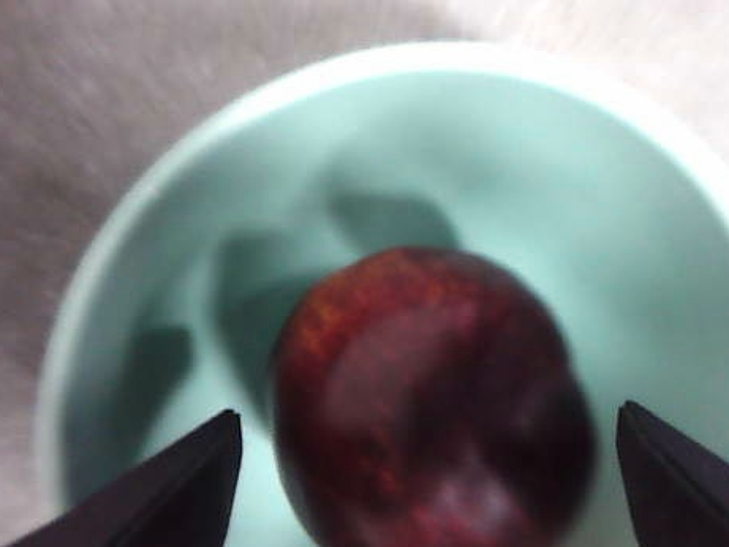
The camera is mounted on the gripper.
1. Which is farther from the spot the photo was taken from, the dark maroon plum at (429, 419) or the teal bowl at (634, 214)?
teal bowl
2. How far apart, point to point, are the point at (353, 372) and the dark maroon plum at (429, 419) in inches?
0.6
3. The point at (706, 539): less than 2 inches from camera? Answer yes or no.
no
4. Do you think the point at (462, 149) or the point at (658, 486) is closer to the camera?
point at (658, 486)
